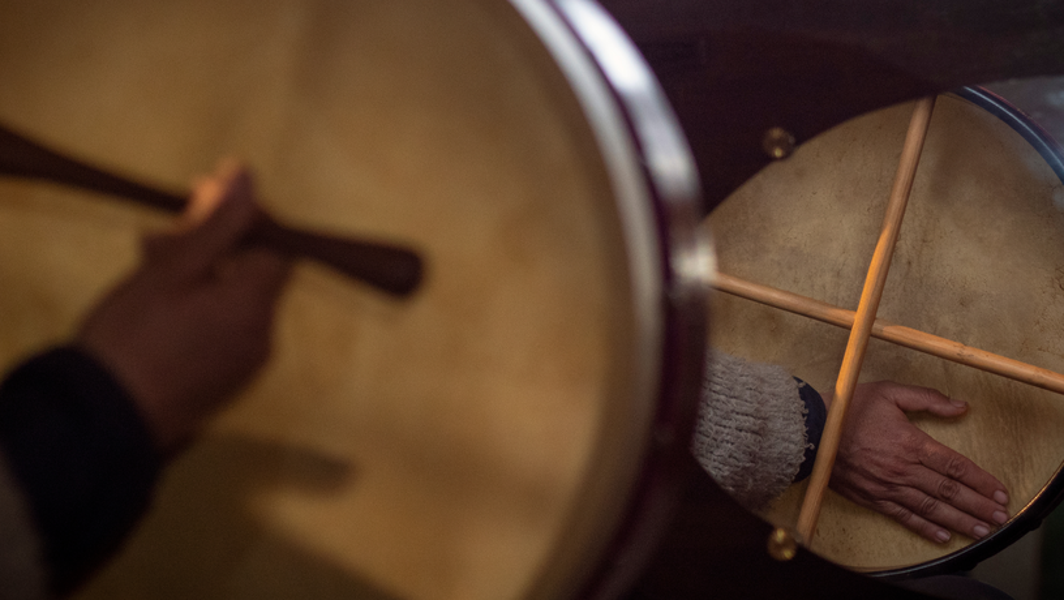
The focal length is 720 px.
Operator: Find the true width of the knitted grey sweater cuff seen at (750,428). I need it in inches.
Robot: 5.3 inches
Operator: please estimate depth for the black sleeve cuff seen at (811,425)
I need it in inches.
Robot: 26.5 inches
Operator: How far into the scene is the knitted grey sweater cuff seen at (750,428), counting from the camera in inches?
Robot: 25.2 inches
